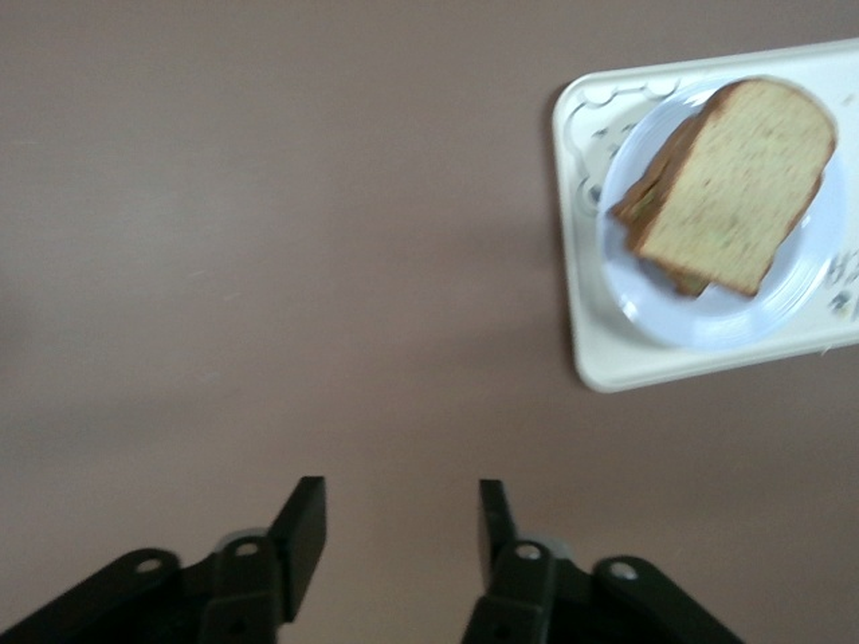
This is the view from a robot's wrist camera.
slice (x, y) ... [736, 183]
